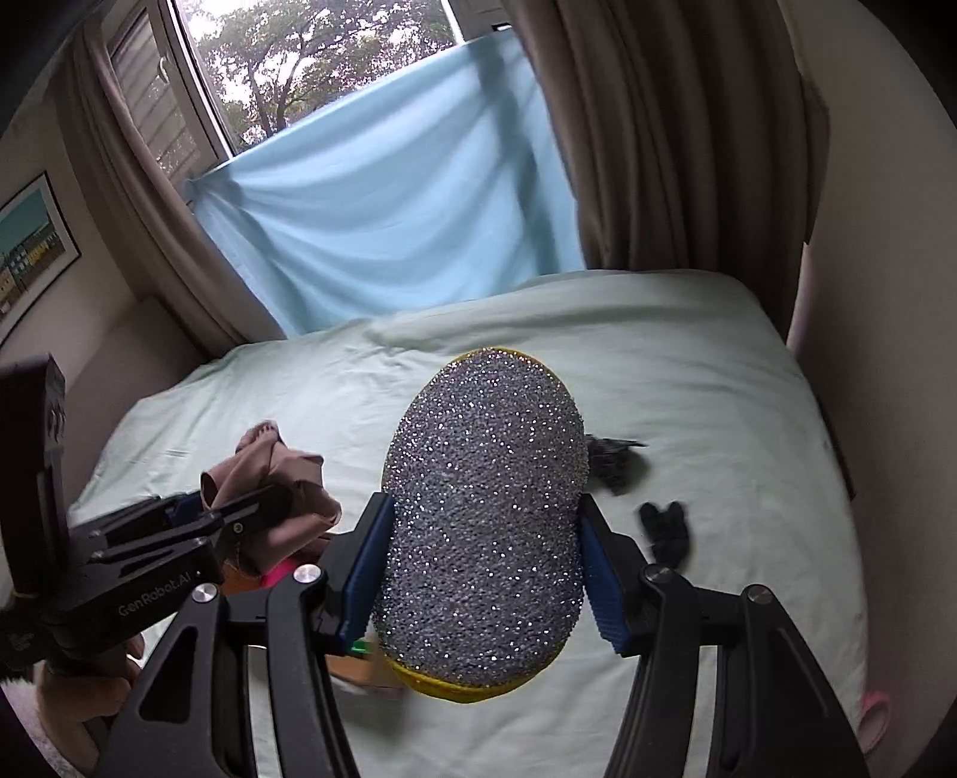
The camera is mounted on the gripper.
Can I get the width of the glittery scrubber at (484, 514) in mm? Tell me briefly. About 55mm, judging by the image.
